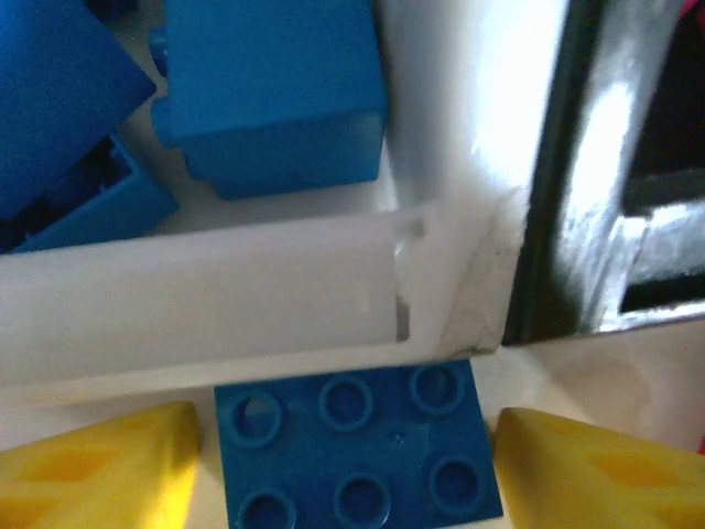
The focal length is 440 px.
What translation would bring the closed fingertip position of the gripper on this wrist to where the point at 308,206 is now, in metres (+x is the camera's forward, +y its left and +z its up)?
(0.010, 0.009, 0.049)

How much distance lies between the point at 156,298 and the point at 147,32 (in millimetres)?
88

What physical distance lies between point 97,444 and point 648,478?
0.090 metres

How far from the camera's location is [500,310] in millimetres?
63

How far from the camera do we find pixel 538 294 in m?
0.062

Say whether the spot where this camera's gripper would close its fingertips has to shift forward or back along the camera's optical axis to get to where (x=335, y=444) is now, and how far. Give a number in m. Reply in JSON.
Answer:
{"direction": "back", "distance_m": 0.019}

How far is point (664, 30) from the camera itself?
1.65 inches

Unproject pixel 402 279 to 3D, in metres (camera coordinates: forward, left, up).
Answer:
(0.061, -0.008, -0.002)

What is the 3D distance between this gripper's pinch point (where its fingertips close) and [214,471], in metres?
0.031

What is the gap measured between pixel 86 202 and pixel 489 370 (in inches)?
3.64

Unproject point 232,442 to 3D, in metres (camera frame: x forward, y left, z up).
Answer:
(0.076, 0.020, -0.031)

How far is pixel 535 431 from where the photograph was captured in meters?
0.077

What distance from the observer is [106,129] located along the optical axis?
80 millimetres

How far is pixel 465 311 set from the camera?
2.46 inches

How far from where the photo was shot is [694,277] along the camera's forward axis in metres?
0.067

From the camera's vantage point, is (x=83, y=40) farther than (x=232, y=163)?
No

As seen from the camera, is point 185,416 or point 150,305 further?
point 185,416

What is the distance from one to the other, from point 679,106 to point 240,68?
10.7 centimetres

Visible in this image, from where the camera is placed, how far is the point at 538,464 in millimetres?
76

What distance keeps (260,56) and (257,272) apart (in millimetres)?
41

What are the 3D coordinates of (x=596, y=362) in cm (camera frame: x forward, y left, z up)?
(9.7, -5.7, -2.1)

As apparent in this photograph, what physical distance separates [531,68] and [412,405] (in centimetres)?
5.5

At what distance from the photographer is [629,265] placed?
0.202 ft

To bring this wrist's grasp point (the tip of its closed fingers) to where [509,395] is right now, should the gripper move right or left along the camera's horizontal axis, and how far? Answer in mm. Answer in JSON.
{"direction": "right", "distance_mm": 36}
